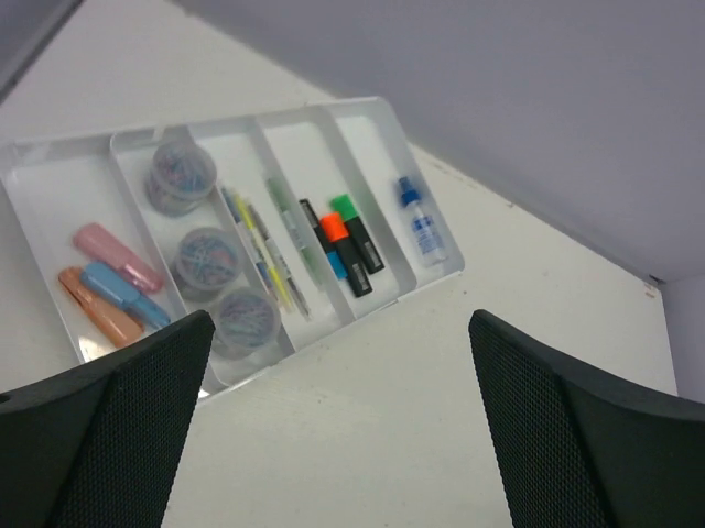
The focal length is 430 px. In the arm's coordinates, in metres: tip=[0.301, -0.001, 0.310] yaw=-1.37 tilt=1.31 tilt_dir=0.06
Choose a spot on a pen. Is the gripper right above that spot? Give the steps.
Pen: pixel (275, 189)
Going straight down, the gripper lands at: (189, 417)
Gap right in the picture ≈ 0.054 m
Gap up in the picture ≈ 0.255 m
Picture right, in the arm's axes = (cos(yaw), sin(yaw)) = (cos(-1.37), sin(-1.37)) = (0.199, -0.980)
Picture up, in the arm's axes = (-sin(yaw), cos(yaw)) = (0.980, 0.199)
Move = gap right × picture right + gap up × picture up = 0.054 × (0.199, -0.980) + 0.255 × (0.980, 0.199) = (0.261, -0.002) m
Target = tip + move = (0.301, -0.001) + (0.261, -0.002) = (0.562, -0.003) m
Length of the move = √(0.261² + (-0.002)²) = 0.261 m
Lined up (within 0.02 m)? 0.261 ≥ 0.02, so no
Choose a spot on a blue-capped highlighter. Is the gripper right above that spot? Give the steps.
Blue-capped highlighter: pixel (99, 277)
Going straight down, the gripper lands at: (189, 417)
Gap right in the picture ≈ -0.095 m
Gap up in the picture ≈ 0.108 m
Picture right, in the arm's axes = (cos(yaw), sin(yaw)) = (cos(-1.37), sin(-1.37)) = (0.199, -0.980)
Picture up, in the arm's axes = (-sin(yaw), cos(yaw)) = (0.980, 0.199)
Move = gap right × picture right + gap up × picture up = -0.095 × (0.199, -0.980) + 0.108 × (0.980, 0.199) = (0.087, 0.115) m
Target = tip + move = (0.301, -0.001) + (0.087, 0.115) = (0.388, 0.114) m
Length of the move = √(0.087² + 0.115²) = 0.144 m
Lined up (within 0.02 m)? 0.144 ≥ 0.02, so no
